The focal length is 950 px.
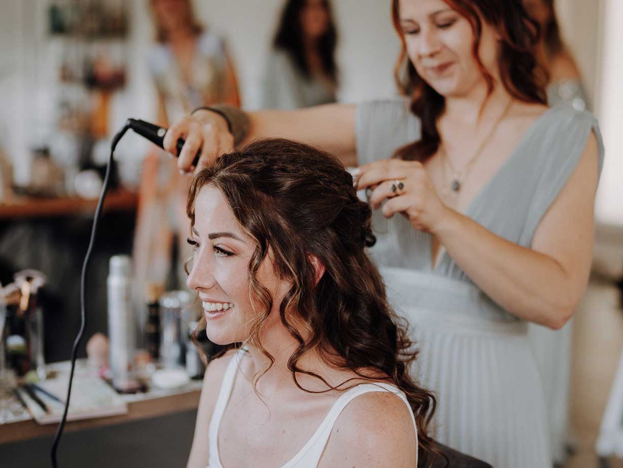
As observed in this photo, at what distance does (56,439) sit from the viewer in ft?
5.34

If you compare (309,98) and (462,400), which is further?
(309,98)

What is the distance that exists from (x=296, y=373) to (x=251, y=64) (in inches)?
198

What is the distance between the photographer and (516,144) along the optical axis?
5.47 ft

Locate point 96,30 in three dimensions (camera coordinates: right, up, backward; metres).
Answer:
(-1.90, 1.80, -8.39)

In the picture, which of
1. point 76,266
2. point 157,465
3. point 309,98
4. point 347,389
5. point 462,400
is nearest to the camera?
point 347,389

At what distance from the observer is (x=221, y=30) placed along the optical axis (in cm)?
654

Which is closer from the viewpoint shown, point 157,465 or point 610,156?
point 157,465

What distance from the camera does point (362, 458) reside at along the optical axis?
4.03 feet

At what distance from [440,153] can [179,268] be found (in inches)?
164

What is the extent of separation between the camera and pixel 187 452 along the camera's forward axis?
11.5 feet

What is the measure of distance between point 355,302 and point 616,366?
3576 millimetres

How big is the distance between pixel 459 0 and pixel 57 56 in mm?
7902

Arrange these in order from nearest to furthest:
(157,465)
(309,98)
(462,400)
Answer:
(462,400) < (157,465) < (309,98)

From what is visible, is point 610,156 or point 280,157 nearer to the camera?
point 280,157

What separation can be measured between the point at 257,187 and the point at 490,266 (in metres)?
0.40

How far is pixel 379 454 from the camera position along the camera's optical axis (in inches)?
48.4

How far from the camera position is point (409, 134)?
1.82 meters

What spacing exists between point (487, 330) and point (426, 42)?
52 cm

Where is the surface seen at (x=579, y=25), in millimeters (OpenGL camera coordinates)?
(1830, 1421, -6618)

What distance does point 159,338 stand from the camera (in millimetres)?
2067

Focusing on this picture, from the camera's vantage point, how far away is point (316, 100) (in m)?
4.47

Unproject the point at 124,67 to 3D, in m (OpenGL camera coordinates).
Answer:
(-1.62, 1.45, -8.23)
